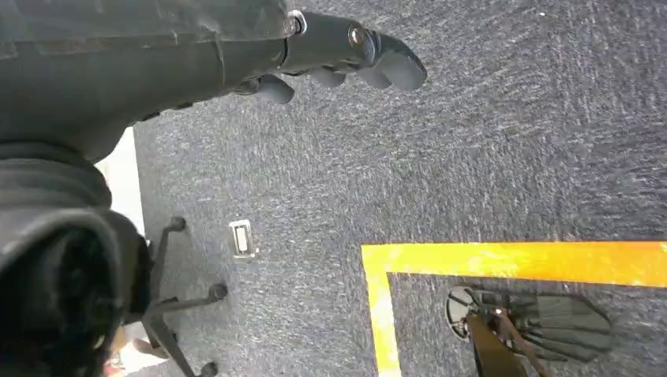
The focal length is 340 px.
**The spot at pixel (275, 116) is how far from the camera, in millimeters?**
approximately 851 millimeters

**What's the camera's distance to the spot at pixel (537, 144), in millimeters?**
approximately 494 millimeters

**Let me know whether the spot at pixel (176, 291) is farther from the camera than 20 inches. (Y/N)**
Y

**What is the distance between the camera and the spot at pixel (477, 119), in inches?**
approximately 21 inches

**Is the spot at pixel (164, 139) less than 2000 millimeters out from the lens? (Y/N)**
Y

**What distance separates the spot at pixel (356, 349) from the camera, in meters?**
approximately 0.75 meters

